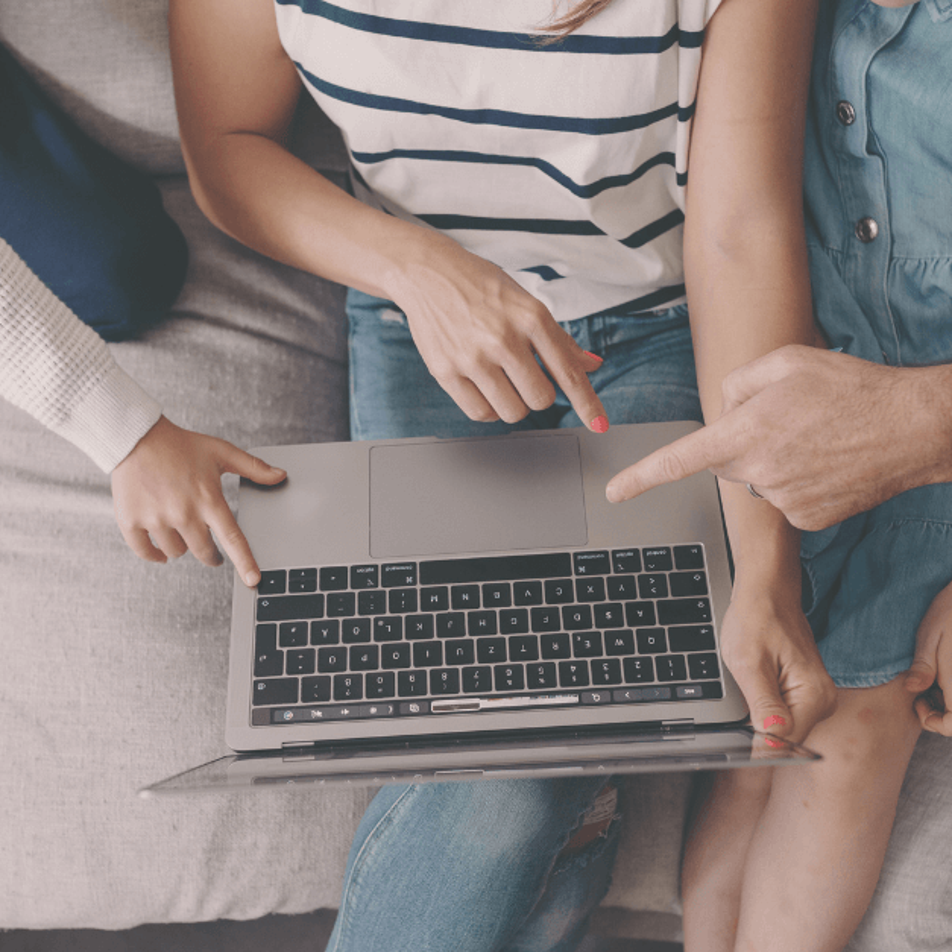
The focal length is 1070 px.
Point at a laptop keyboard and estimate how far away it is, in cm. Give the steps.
Pixel: (485, 636)
Opposite edges: (257, 650), (712, 618)
Size in pixels = √((712 − 257)² + (650 − 618)²) = 456 px
Actual size ≈ 27.7 cm
Depth = focal length × actual size / size in pixels = 1070 × 27.7 / 456 = 65.0 cm
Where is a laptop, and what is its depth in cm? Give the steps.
Pixel: (480, 618)
Opposite edges: (234, 627), (726, 605)
Size in pixels = √((726 − 234)² + (627 − 605)²) = 492 px
Actual size ≈ 30.1 cm
Depth = focal length × actual size / size in pixels = 1070 × 30.1 / 492 = 65.5 cm
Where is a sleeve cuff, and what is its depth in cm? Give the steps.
Pixel: (110, 419)
Opposite edges: (82, 450), (138, 386)
Size in pixels = √((138 − 82)² + (450 − 386)²) = 85 px
Actual size ≈ 5.4 cm
Depth = focal length × actual size / size in pixels = 1070 × 5.4 / 85 = 68.0 cm
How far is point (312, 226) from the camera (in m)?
0.736
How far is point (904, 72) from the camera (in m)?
0.692
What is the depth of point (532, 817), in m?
0.708
